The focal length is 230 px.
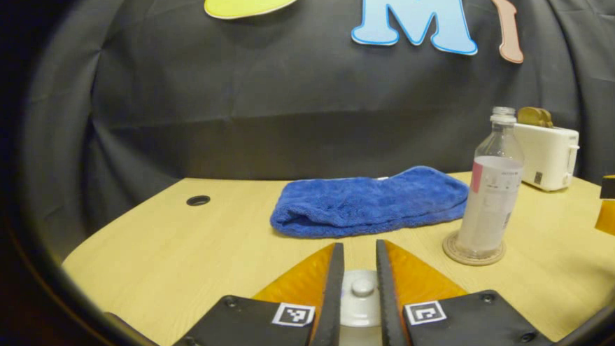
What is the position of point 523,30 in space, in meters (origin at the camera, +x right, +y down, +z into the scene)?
(0.756, -0.582, 0.345)

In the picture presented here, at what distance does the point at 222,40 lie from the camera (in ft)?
1.509

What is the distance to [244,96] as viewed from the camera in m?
0.513

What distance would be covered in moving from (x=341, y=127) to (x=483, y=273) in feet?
1.513

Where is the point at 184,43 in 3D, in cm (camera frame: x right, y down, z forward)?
(-37.1, -38.0, 45.3)

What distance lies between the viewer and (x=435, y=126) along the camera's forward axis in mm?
515

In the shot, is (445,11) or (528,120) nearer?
(528,120)

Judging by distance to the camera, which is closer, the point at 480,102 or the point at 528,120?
the point at 528,120

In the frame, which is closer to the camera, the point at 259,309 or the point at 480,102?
the point at 259,309

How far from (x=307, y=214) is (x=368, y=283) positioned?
9.98 inches

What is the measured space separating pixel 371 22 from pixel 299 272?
0.603 m

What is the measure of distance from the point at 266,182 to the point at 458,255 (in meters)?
0.481

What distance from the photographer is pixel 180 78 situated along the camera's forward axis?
0.490m

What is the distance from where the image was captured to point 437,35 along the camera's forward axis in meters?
0.414

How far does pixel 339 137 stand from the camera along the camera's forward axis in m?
0.543

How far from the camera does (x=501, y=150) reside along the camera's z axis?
0.164 metres

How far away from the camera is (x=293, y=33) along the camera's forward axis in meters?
0.456
